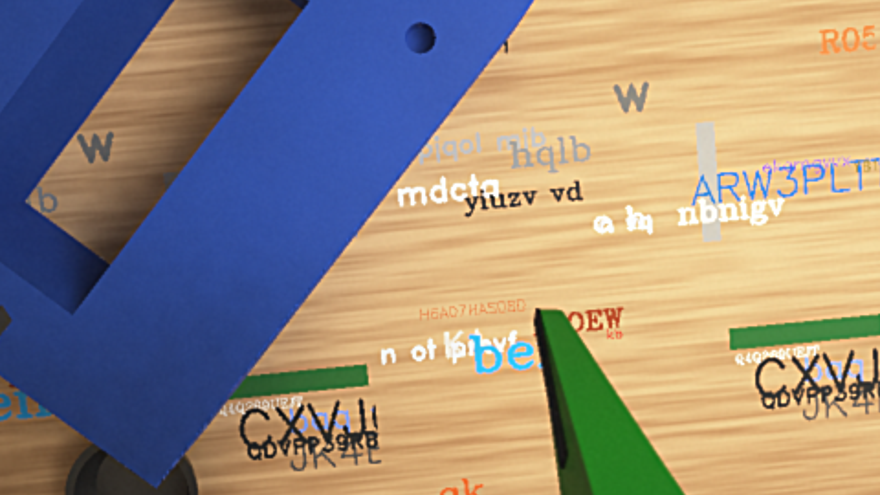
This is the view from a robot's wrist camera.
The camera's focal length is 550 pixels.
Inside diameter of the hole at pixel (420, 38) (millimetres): 10
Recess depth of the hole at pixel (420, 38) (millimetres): 7
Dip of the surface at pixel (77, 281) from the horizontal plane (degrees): 90
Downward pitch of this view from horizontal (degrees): 81
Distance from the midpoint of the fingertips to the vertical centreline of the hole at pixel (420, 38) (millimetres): 76
